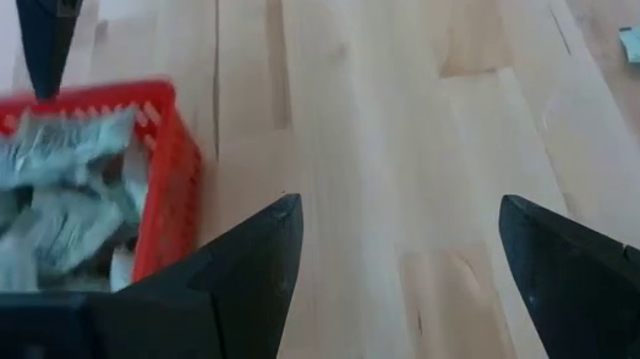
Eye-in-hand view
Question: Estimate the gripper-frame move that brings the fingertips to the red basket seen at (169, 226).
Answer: left by 9.5 cm; down by 3.6 cm; forward by 5.0 cm

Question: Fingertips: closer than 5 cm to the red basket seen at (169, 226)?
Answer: no

